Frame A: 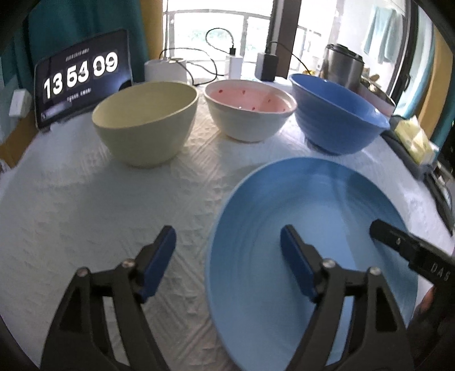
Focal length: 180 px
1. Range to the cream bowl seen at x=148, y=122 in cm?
11.9
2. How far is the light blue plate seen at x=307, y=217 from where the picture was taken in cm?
14.0
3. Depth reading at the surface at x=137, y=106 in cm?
19.0
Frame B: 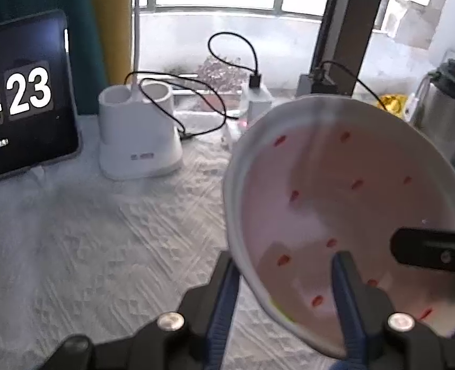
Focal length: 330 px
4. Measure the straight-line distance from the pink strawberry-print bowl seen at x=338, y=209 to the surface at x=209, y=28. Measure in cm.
170.2
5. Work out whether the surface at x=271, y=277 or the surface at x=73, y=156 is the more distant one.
surface at x=73, y=156
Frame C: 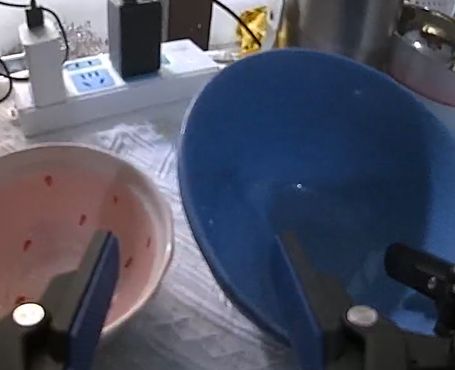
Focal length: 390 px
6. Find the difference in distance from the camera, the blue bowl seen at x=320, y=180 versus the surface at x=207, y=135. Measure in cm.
4.4
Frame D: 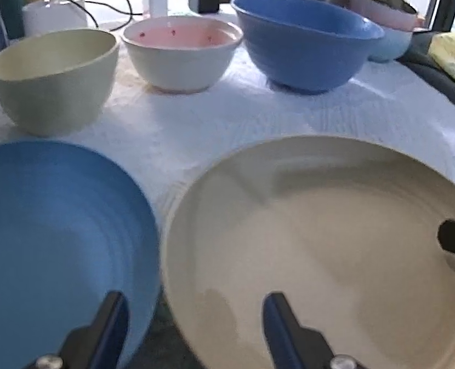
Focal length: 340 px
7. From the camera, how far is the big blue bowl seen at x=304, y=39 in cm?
27.4
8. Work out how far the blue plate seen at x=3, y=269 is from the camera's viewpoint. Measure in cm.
15.7
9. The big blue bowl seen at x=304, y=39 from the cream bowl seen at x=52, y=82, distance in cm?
20.9
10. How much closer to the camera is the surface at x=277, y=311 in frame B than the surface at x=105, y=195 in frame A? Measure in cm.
5.3
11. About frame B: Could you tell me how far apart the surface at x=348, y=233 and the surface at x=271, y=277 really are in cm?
5.1
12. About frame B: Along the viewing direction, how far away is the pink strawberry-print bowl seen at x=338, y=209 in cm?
17.0
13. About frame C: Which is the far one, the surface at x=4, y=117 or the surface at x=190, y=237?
surface at x=4, y=117
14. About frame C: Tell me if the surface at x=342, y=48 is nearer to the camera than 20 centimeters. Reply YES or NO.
NO
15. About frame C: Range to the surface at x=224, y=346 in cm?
19.1
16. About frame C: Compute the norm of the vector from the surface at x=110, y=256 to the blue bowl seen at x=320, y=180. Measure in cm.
14.3
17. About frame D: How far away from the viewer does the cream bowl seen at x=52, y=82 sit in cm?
20.7
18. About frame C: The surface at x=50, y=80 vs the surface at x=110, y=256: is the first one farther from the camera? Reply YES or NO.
YES
